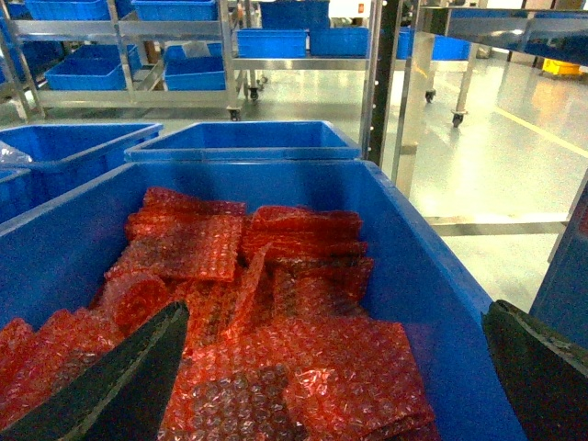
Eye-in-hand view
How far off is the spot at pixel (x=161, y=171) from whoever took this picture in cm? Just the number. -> 51
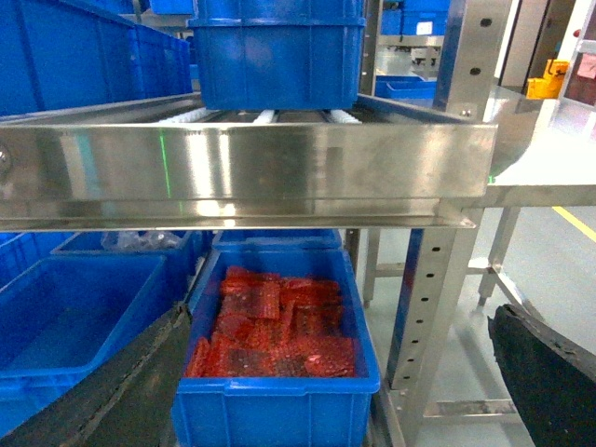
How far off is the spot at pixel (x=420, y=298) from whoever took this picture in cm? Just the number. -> 60
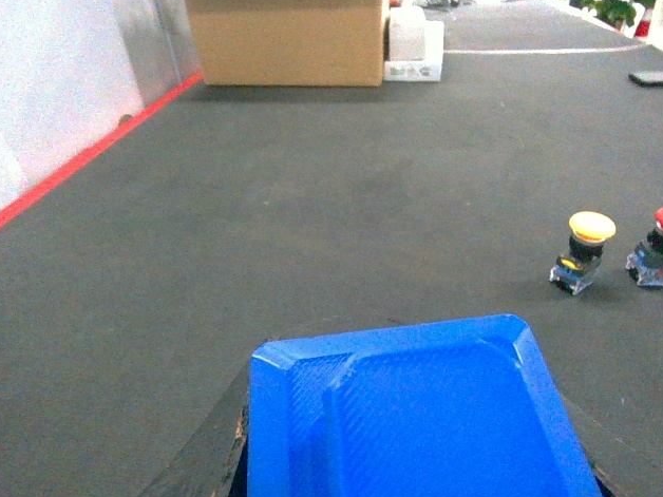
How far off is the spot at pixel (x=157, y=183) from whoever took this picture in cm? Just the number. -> 70
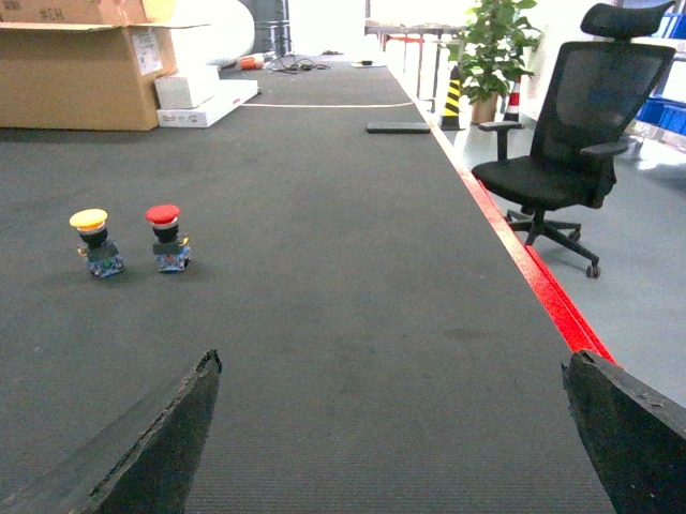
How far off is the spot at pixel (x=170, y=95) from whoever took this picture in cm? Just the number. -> 113
